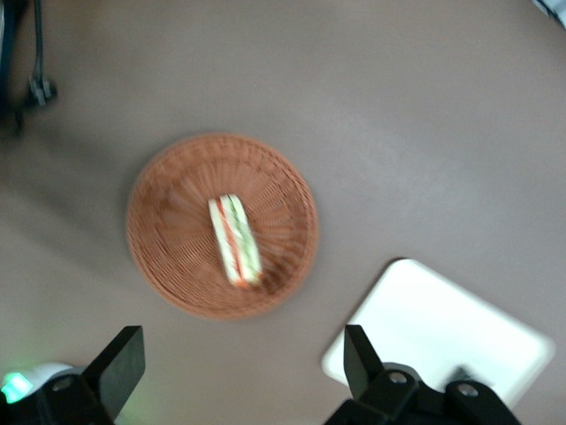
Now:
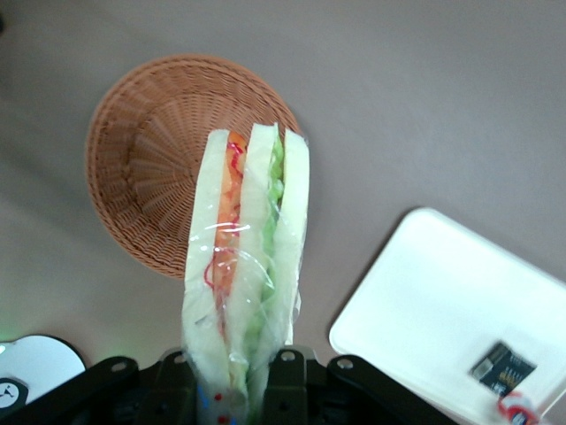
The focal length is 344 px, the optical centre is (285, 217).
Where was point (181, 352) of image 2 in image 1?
on the gripper
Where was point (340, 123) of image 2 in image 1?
[341, 189]
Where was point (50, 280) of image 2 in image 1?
[74, 312]
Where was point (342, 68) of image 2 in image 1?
[345, 146]
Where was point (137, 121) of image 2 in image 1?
[172, 180]
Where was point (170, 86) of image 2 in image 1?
[204, 154]
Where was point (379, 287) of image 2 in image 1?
[366, 322]
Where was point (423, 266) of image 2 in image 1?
[402, 305]
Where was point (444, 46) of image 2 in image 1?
[424, 135]
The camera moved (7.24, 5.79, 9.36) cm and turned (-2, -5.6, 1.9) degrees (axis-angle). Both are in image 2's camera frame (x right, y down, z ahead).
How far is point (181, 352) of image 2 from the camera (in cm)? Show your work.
Match in image 1: it moves with the camera, so can't triangulate
Estimated depth ≈ 11.7 cm
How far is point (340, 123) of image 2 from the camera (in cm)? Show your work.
Match in image 1: (341, 189)
Lens distortion: small
Without the rotation = (341, 189) rotated by (2, 5.6, -1.9) degrees = (375, 174)
Shift in y = 174 - 123 = 51 px
Pixels from centre = 174 - 217 = -43 px
Depth = (focal length · move down - pixels from centre · move ahead) / shift = (344 · 5.79 - (-43) · 9.36) / 51 = (1991.76 - (-402.48)) / 51 = 2394.24 / 51 = 46.9 cm
